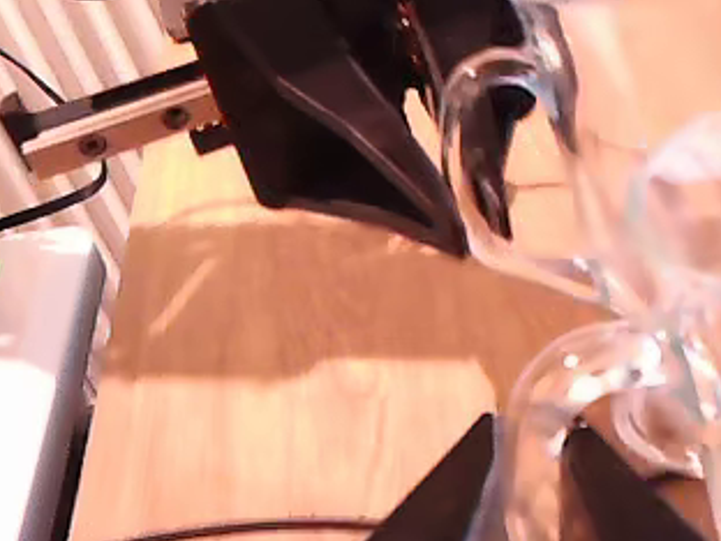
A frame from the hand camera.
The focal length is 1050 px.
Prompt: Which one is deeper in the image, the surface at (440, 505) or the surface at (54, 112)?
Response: The surface at (54, 112)

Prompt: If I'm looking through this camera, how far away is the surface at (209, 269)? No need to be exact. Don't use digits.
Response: Five hundred twenty-three millimetres

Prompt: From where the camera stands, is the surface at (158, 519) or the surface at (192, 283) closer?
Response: The surface at (158, 519)

